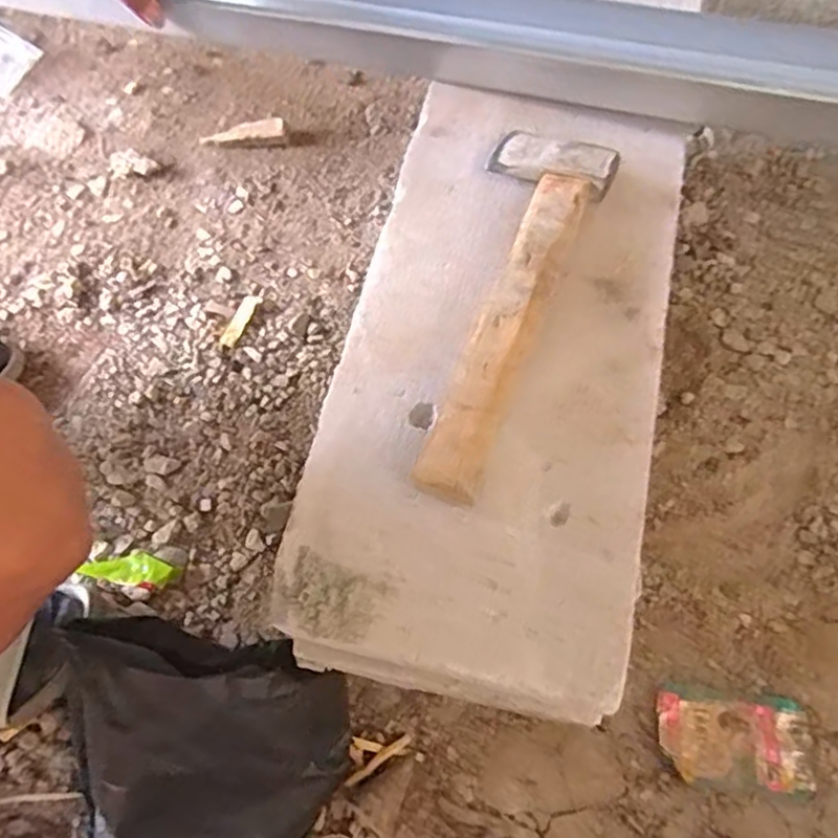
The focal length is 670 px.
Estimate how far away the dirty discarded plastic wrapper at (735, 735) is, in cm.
51.9
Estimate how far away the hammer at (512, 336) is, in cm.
41.9
